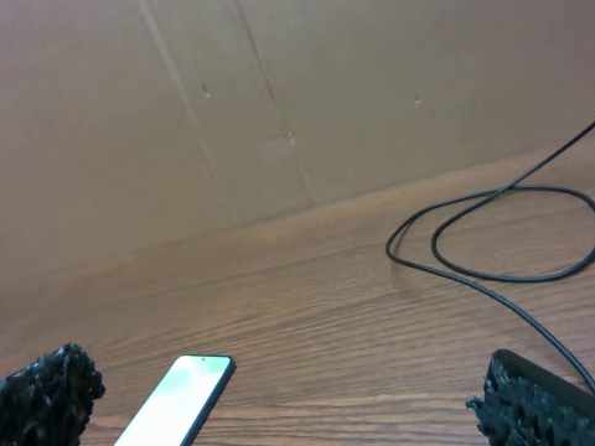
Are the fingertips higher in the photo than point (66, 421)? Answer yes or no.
yes
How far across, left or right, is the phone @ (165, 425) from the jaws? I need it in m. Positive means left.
+0.110
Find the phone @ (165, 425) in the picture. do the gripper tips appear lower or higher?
higher
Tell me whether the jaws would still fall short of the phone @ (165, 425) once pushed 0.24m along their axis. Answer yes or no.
no
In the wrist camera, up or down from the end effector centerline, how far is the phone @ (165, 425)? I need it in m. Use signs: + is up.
-0.231
